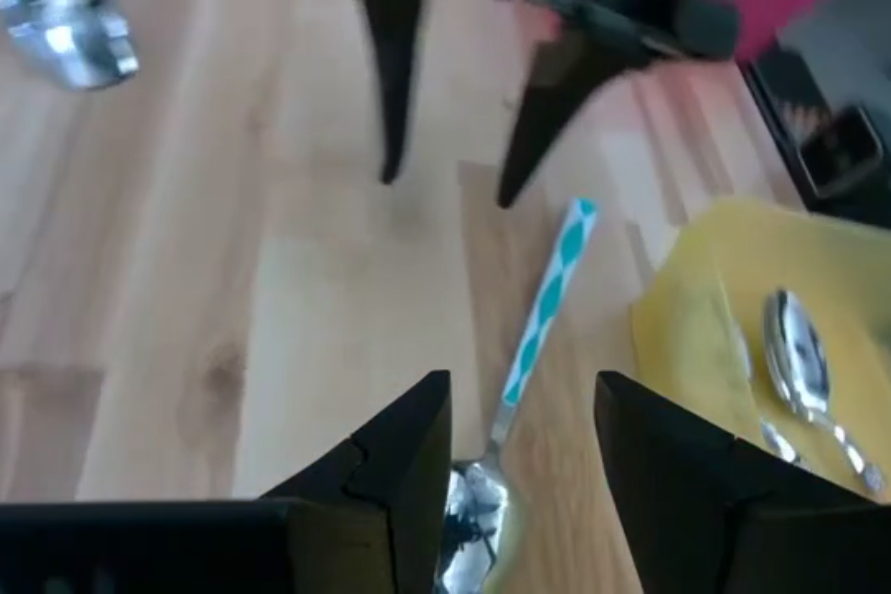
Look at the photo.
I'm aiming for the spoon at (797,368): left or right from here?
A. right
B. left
A
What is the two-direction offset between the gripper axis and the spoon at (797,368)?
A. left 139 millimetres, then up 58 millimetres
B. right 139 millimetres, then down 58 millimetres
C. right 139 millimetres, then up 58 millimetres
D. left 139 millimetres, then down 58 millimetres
B
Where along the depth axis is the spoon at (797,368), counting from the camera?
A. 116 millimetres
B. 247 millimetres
B
